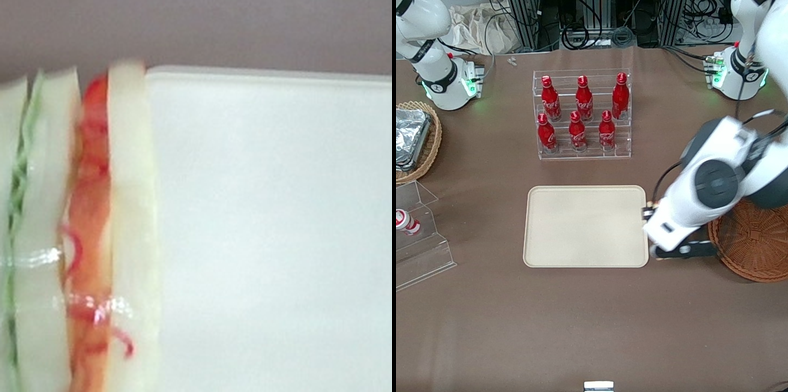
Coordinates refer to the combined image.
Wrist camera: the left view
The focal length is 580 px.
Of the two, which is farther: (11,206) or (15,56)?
(15,56)

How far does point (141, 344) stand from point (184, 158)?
260mm

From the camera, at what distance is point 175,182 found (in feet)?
1.254

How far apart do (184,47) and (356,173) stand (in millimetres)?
143

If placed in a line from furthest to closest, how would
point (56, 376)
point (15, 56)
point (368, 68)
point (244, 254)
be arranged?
1. point (244, 254)
2. point (368, 68)
3. point (15, 56)
4. point (56, 376)

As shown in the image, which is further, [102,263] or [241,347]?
[241,347]

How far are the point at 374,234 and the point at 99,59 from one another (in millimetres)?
222

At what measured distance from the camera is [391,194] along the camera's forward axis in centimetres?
40.8

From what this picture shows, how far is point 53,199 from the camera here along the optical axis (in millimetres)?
131

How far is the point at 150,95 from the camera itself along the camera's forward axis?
364 millimetres

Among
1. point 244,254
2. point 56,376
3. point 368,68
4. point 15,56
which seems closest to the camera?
point 56,376

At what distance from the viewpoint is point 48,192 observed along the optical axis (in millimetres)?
131

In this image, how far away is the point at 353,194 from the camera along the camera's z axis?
1.325ft

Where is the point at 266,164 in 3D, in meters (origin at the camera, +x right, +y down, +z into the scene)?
(0.045, -0.021, 0.389)

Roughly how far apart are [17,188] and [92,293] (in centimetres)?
3.1

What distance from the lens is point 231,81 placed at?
37.0 centimetres

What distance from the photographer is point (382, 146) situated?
0.396 metres

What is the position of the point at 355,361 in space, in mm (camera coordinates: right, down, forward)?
(118, 124, 445)

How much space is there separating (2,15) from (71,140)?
24.0 centimetres

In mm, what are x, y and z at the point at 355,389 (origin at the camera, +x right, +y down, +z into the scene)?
(121, 148, 453)

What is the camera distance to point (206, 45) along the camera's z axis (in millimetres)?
363

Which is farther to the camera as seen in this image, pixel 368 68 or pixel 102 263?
pixel 368 68

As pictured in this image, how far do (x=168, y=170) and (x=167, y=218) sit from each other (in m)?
0.033
